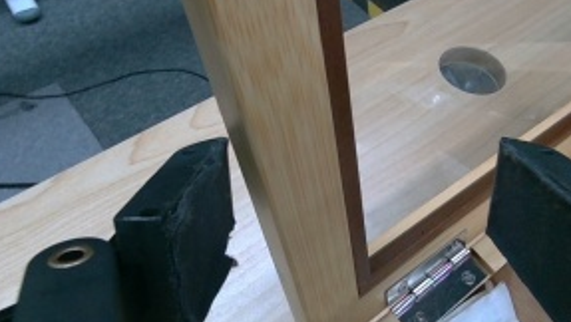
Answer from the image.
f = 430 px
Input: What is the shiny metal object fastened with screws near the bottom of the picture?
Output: It is a metal hinge.
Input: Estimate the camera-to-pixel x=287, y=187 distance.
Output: 9.3 centimetres.
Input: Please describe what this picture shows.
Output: A robot gripper's two dark jaws are positioned on either side of the edge of a wooden frame with a clear panel, above a light wooden surface.
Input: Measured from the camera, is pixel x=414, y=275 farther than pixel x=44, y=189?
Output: No.
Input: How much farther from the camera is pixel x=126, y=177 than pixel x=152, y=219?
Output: 18.6 centimetres.
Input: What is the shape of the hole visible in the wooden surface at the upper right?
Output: It is round.
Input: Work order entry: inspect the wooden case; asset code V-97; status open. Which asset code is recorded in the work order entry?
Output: V-97
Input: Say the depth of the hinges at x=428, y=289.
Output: 14.1 centimetres.
